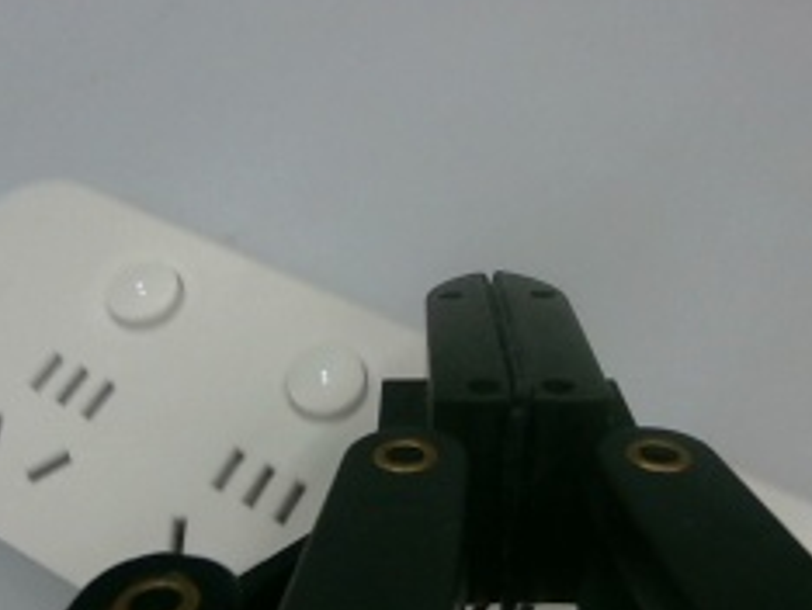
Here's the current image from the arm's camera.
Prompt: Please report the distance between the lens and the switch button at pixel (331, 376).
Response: Approximately 5.4 inches.

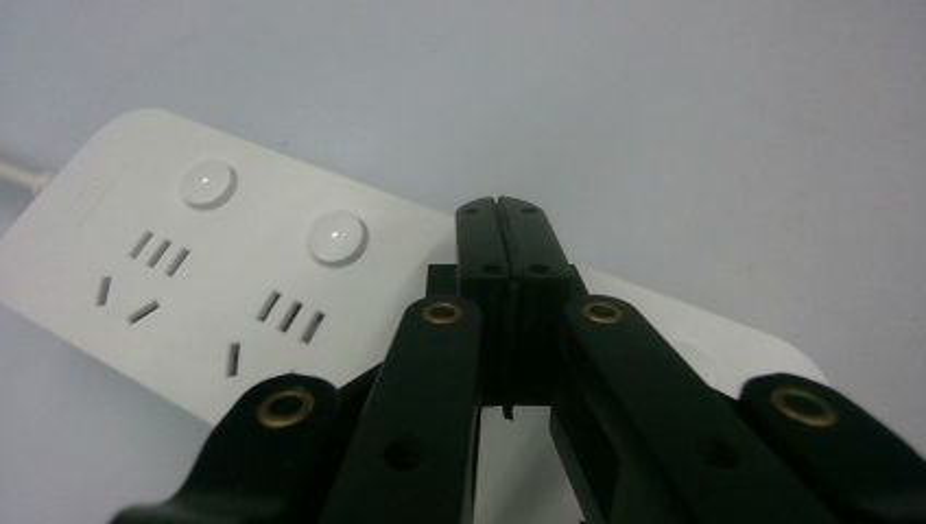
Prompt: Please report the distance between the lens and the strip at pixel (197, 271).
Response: Approximately 4.7 inches.

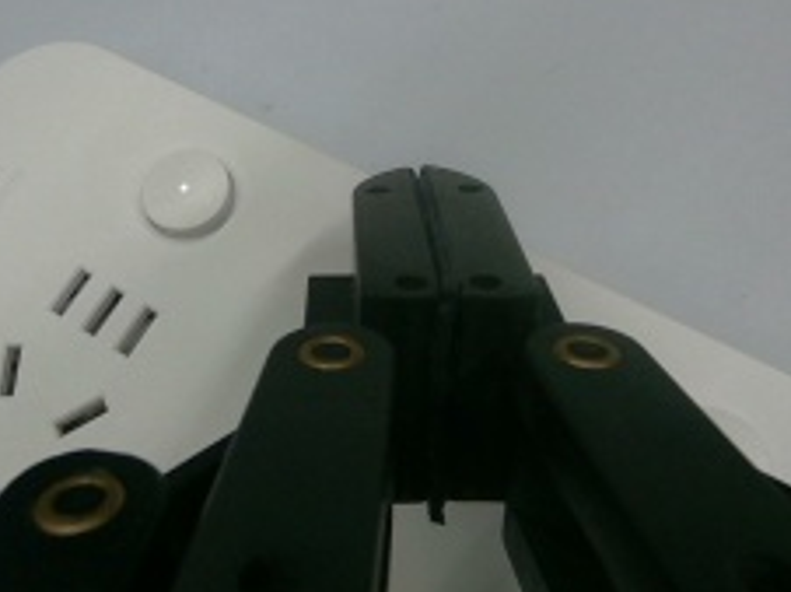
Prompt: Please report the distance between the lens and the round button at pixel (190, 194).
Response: Approximately 4.7 inches.

